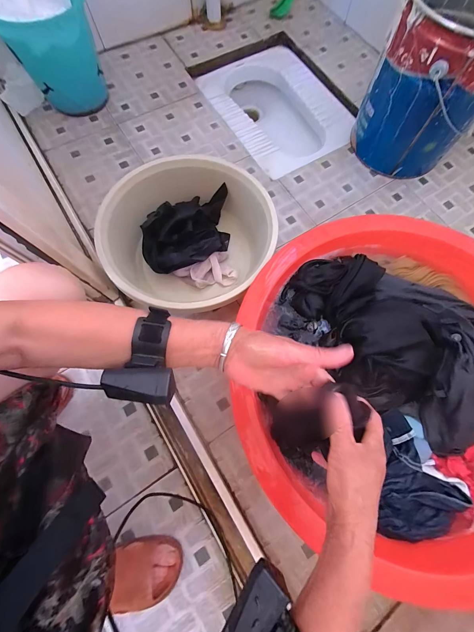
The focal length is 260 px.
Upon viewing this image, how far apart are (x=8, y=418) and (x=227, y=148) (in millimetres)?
815

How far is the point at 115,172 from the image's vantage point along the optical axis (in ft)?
2.49

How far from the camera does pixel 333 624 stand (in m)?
0.21

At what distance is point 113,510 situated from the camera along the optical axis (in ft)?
1.72

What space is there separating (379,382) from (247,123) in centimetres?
87.4

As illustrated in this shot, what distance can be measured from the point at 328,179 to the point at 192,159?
0.40m

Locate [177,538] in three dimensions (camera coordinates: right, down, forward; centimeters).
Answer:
(-10.9, 41.4, 51.3)

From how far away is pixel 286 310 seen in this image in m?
0.52

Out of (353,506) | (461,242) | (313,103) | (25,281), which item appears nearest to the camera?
(353,506)

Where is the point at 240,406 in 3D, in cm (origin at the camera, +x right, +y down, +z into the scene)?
(1.1, 19.2, 57.0)

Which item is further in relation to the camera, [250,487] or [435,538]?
[250,487]

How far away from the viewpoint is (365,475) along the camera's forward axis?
26.1 cm

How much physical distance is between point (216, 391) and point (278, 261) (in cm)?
30.2

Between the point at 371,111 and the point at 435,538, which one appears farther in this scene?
the point at 371,111

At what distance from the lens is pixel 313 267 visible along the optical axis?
1.732 feet

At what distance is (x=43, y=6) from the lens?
0.66m

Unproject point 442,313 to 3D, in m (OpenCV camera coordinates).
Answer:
(0.365, -0.005, 0.453)

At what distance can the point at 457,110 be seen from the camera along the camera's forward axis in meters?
0.53

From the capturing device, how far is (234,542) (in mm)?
488

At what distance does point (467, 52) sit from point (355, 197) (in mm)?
325

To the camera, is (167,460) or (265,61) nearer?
(167,460)

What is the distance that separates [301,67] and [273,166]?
404 mm

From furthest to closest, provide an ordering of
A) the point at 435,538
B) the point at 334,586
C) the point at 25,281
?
the point at 435,538 > the point at 25,281 > the point at 334,586
